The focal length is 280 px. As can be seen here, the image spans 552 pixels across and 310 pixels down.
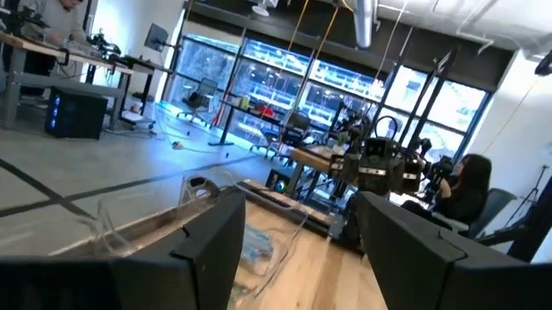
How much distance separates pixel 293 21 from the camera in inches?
187.62

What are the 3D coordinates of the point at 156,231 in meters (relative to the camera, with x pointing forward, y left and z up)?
(0.539, 0.235, -0.142)

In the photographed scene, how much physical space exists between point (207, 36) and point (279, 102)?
188.9 centimetres

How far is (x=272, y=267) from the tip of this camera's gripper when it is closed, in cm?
49.8

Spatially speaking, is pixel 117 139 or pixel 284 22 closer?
pixel 117 139

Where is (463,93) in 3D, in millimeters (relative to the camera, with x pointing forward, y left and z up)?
(4177, -2805, 977)

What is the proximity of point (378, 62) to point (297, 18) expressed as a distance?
1.565 meters

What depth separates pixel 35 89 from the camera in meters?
3.157

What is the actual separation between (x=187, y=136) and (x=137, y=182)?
229.9cm

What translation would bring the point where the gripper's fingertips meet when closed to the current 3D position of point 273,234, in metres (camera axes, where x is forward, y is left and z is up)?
(0.594, 0.020, -0.174)

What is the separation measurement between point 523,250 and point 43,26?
386.2 centimetres

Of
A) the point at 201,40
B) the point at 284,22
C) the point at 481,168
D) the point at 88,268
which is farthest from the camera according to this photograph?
the point at 201,40

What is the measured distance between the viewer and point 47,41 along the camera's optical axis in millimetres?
2819

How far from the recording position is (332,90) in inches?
184.35

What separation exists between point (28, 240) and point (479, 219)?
9.943 ft

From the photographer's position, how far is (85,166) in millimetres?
2607

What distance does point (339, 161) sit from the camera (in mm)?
623

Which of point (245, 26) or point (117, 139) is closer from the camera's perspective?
point (117, 139)

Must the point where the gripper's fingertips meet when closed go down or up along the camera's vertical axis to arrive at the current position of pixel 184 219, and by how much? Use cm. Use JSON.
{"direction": "down", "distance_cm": 11.7}

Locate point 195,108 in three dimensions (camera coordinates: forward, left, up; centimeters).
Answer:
(520.7, 153.9, 91.7)

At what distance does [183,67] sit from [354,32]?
3.198m

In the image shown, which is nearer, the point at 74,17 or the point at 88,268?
the point at 88,268

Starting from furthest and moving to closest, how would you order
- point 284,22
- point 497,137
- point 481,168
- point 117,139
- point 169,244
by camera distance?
point 284,22
point 497,137
point 117,139
point 481,168
point 169,244

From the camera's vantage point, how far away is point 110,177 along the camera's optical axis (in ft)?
8.483

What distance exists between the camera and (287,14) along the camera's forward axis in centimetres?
478.5

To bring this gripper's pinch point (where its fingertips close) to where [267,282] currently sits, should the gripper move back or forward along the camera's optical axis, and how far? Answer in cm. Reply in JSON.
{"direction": "forward", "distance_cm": 40.5}

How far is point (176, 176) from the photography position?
10.420 feet
